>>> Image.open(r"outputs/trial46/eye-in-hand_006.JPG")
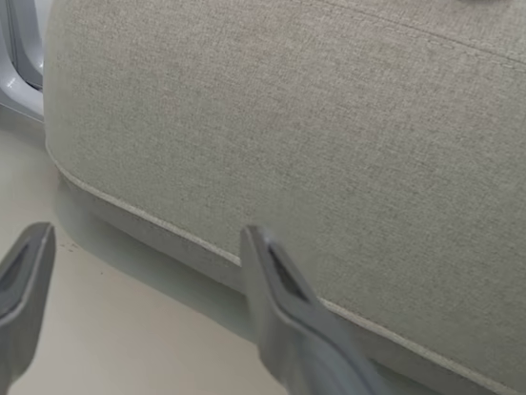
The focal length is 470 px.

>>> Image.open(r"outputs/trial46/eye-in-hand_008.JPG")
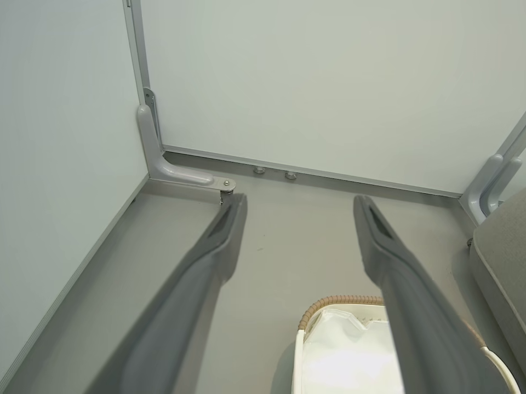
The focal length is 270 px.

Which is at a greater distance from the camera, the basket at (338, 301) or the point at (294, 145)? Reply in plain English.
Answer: Looking at the basket at (338, 301) and the point at (294, 145), the one further back is the point at (294, 145).
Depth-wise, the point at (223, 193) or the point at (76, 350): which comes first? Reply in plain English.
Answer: Looking at the point at (223, 193) and the point at (76, 350), the camera sits closer to the point at (76, 350).
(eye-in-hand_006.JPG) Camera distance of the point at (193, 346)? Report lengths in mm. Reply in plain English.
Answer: The camera sees the point at (193, 346) at a depth of 439mm.
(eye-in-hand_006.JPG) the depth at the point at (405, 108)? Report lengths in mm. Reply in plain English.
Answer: Measured from the camera, the point at (405, 108) is 308mm away.
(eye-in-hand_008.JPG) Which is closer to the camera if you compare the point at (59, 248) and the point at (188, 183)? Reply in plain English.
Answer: In the depth comparison of the point at (59, 248) and the point at (188, 183), the closer one is the point at (59, 248).
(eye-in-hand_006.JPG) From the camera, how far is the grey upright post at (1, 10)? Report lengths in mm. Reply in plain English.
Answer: From where the picture was taken, the grey upright post at (1, 10) is about 554mm away.
